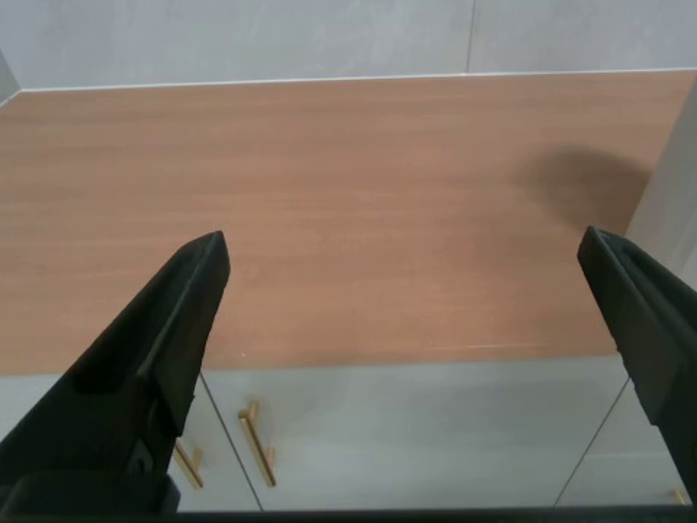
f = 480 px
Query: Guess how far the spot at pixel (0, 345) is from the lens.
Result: 16.3 inches.
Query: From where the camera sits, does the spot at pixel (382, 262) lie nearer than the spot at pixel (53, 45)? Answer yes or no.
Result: Yes.
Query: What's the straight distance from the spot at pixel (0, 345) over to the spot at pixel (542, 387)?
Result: 19.1 inches.
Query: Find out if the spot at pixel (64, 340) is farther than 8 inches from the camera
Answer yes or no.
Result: Yes.
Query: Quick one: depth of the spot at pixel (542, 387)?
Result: 17.4 inches.
